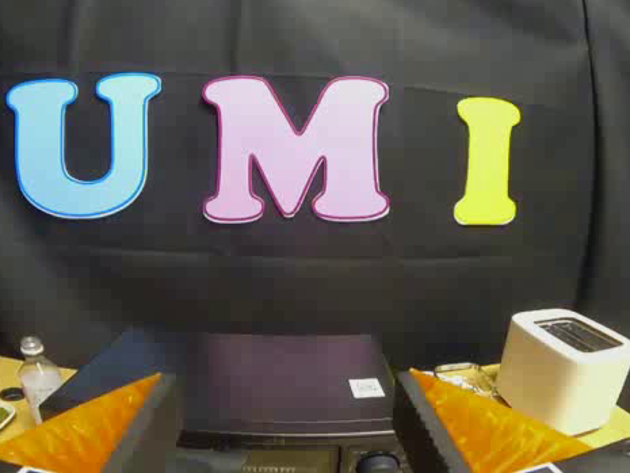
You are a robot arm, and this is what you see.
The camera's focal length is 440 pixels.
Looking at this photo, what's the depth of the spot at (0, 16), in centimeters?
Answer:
The range from the camera to the spot at (0, 16) is 66.2 cm.
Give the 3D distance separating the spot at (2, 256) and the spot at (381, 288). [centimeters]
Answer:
The direct distance between the spot at (2, 256) and the spot at (381, 288) works out to 76.4 cm.
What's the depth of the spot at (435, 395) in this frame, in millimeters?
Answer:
From the lens, the spot at (435, 395) is about 125 mm away.
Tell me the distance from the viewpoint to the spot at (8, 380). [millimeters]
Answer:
The camera sees the spot at (8, 380) at a depth of 613 mm.
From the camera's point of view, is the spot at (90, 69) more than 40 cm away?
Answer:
Yep
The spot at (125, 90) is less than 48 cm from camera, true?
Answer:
Nope
